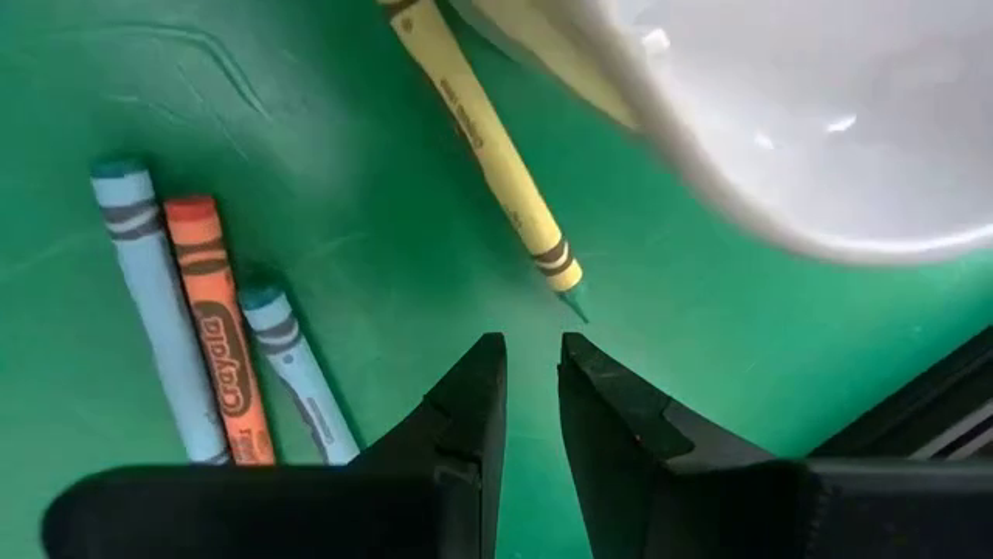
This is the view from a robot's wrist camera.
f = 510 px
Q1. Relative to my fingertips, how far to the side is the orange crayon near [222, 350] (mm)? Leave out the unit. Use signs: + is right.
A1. -69

